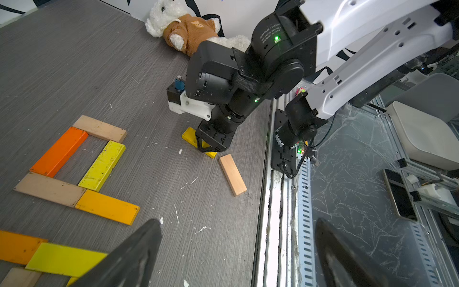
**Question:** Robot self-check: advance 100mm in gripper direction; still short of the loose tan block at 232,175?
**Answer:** Yes

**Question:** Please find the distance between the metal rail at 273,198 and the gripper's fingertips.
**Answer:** Around 31.6cm, I'd say.

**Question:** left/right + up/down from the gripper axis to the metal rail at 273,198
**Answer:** It's 9.5cm right and 20.7cm down.

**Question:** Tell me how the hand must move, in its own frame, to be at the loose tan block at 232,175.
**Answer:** It's 0.1cm left, 15.1cm down and 23.3cm forward.

